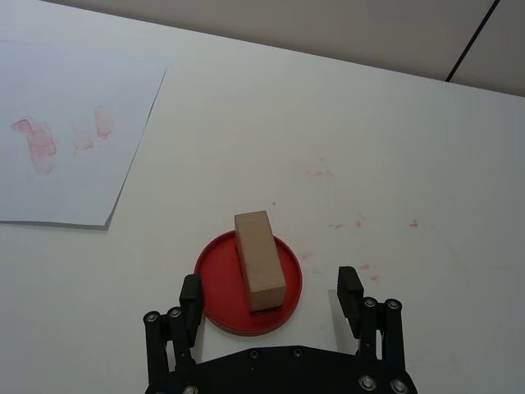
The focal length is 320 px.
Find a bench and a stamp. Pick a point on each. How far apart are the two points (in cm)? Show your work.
Bench: pixel (394, 148), depth ≈ 28.7 cm
Stamp: pixel (260, 261), depth ≈ 17.0 cm
Difference in the image plane ≈ 14.2 cm
Depth difference = 28.7 - 17.0 = 11.7 cm
Total distance = √(difference in the image plane² + depth difference²) = √(14.2² + 11.7²) = 18.4 cm
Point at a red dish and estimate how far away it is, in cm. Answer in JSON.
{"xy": [215, 283], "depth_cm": 19.2}
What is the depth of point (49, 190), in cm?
22.2
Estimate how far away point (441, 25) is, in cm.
33.1
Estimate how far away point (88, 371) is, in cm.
16.2
